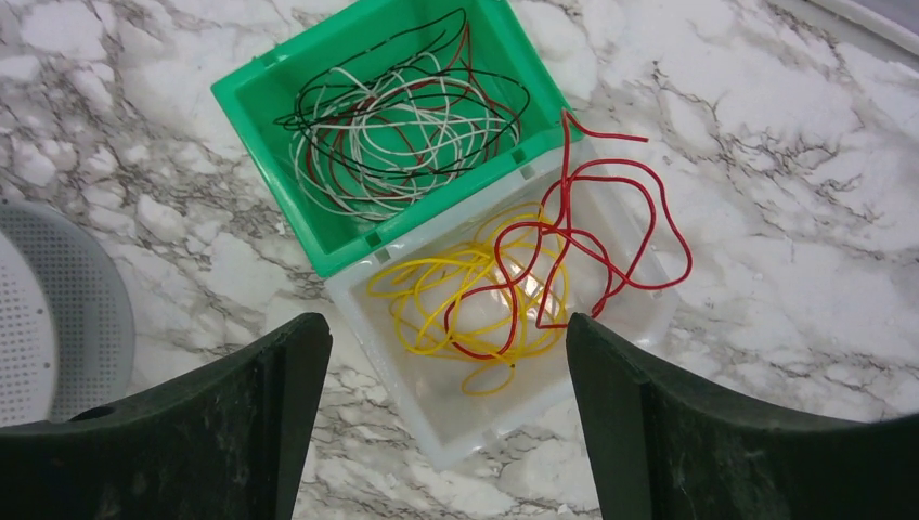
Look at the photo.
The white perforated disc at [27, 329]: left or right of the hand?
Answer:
left
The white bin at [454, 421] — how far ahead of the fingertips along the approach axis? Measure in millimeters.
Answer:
28
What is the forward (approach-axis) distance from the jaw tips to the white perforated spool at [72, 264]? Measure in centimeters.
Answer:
12.4
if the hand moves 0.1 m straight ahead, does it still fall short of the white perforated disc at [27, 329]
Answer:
Nope
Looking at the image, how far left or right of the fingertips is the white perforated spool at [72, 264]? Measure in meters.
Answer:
0.264 to the left
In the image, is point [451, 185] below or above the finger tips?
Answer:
Above
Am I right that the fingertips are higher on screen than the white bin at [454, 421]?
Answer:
Yep
